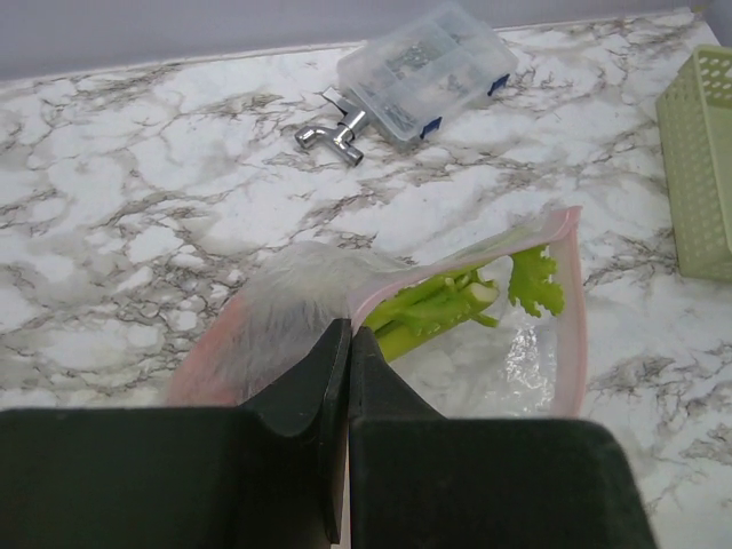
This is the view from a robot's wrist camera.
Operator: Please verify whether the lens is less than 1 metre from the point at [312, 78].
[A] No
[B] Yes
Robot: B
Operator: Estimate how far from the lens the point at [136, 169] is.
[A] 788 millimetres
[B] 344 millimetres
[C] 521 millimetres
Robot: C
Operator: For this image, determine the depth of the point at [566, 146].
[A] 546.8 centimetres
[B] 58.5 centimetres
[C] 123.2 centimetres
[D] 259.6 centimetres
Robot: B
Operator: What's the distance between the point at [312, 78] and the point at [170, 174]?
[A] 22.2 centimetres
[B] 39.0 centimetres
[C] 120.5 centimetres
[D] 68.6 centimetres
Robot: A
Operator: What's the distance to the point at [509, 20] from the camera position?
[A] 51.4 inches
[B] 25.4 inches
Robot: B
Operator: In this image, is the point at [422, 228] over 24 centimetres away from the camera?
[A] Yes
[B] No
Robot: A
